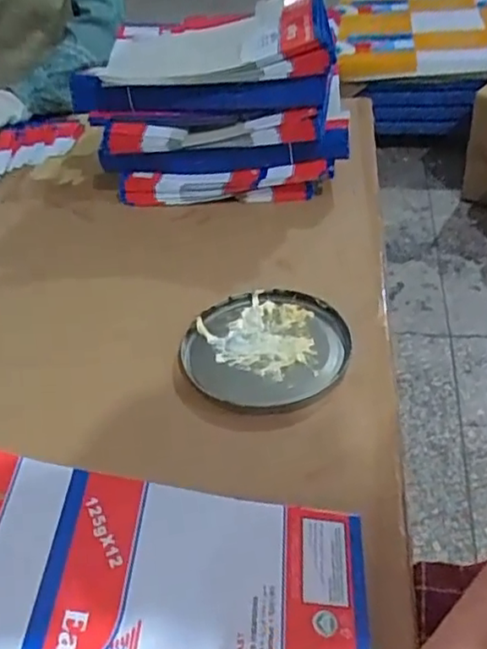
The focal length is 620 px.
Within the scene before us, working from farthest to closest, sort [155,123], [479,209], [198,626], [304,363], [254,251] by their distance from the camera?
[479,209]
[254,251]
[155,123]
[304,363]
[198,626]

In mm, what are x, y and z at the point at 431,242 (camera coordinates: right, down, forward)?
(616, -267, 2060)

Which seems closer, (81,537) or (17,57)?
(81,537)

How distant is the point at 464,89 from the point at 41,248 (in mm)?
2101

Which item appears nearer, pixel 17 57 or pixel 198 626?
pixel 198 626

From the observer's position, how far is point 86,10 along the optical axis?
3.436 feet

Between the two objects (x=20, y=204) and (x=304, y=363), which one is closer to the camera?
(x=304, y=363)

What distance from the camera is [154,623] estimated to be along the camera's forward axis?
378 millimetres

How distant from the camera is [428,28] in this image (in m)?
2.574

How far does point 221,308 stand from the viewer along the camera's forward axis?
26.94 inches

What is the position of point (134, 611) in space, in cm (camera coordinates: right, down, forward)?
(-6.7, 17.5, 37.9)

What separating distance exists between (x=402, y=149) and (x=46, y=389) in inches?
79.27

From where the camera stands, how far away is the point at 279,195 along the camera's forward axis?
2.798 ft

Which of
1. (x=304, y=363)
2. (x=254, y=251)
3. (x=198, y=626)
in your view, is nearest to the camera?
(x=198, y=626)

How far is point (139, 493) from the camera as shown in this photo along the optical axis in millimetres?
432

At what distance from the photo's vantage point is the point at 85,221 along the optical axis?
0.881 metres

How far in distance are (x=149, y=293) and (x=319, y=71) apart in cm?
35.5

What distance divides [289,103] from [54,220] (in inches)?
14.16

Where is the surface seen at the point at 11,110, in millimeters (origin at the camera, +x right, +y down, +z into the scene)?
(-373, -345, 998)

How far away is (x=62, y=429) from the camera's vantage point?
3.361 ft

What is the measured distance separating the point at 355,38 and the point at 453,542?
5.917ft

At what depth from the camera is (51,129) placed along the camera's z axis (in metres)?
1.026

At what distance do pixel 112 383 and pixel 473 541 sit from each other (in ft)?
2.587
